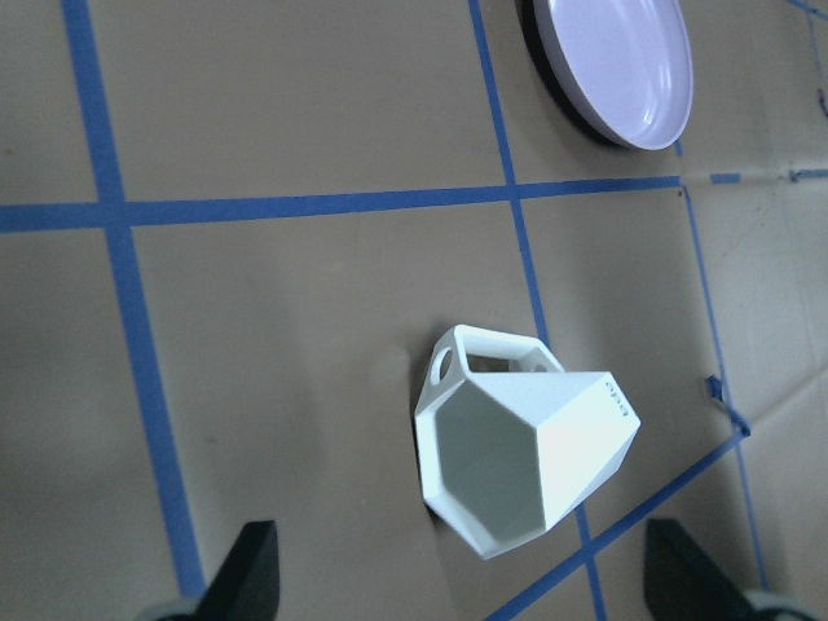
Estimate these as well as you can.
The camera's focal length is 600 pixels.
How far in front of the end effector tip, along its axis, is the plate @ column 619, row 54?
Roughly 35 centimeters.

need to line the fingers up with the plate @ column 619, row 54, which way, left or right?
Right.

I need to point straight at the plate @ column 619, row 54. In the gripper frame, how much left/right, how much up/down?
Right by 15 centimeters, up by 23 centimeters.

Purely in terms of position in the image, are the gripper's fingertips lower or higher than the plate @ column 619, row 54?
Lower.

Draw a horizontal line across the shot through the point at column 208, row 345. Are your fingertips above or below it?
Below.

